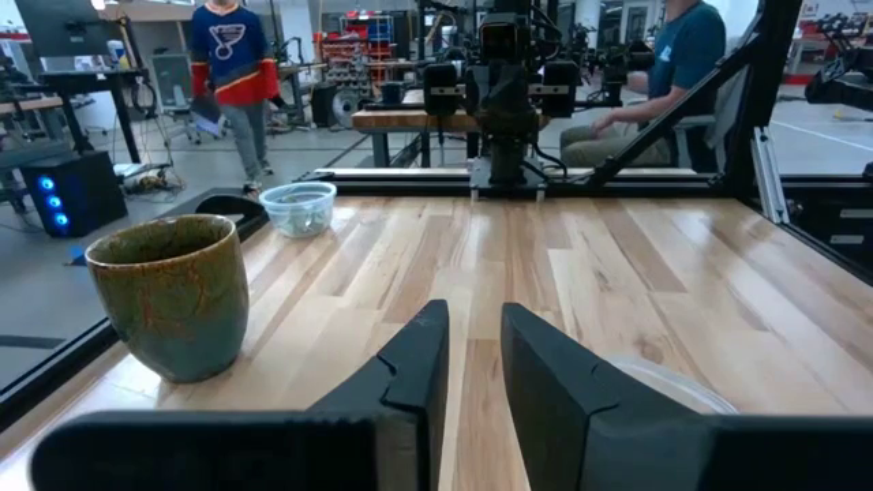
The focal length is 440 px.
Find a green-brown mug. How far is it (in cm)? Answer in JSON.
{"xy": [168, 268], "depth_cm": 28.9}
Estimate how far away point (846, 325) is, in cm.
39.1
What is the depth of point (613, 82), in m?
1.610
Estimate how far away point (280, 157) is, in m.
3.948
